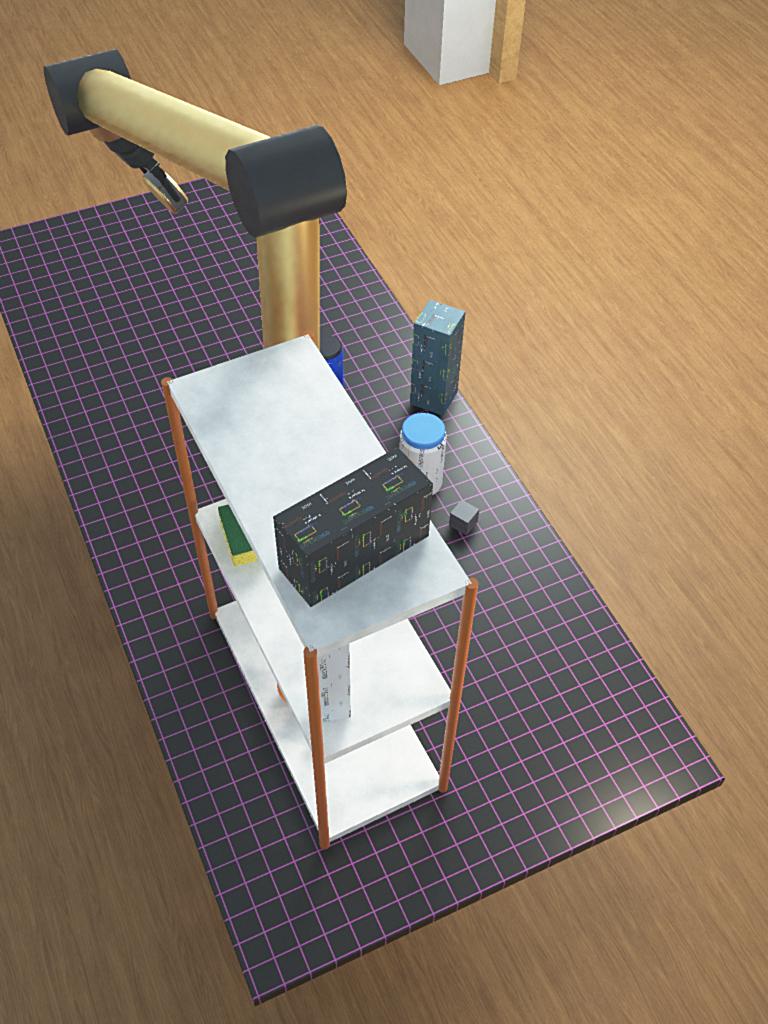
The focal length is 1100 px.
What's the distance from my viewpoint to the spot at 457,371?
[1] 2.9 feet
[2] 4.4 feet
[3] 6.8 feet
[3] 6.8 feet

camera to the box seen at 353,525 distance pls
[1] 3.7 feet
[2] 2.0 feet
[1] 3.7 feet

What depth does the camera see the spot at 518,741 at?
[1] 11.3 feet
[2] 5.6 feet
[2] 5.6 feet

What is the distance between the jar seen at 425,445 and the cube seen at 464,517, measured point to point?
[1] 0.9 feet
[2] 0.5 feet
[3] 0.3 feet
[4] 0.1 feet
[2] 0.5 feet

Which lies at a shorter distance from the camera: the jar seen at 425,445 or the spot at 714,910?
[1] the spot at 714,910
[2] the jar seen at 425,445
[2] the jar seen at 425,445

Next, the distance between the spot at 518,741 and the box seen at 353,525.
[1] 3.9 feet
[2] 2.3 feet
[2] 2.3 feet

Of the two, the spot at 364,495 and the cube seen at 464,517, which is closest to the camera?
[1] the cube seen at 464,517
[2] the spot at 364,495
[2] the spot at 364,495

